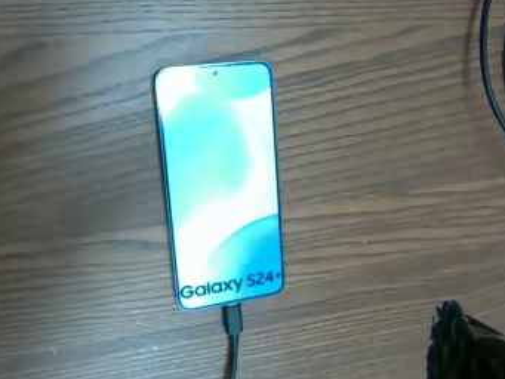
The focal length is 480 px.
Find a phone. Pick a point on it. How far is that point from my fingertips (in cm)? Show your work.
Where the fingertips would meet: at (203, 334), depth: about 9.5 cm
Phone: at (212, 96), depth: about 30.0 cm
Forward = object depth - fingertip depth = 30.0 - 9.5 = 20.5 cm
Right of the fingertips: about 0.3 cm
Down from the fingertips: about -7.5 cm
Total distance = sqrt(forward^2 + right^2 + down^2) = sqrt(20.5^2 + 0.3^2 + (-7.5)^2) = 21.8 cm
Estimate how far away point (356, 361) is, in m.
0.37
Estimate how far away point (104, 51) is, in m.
0.29
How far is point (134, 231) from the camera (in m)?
0.31
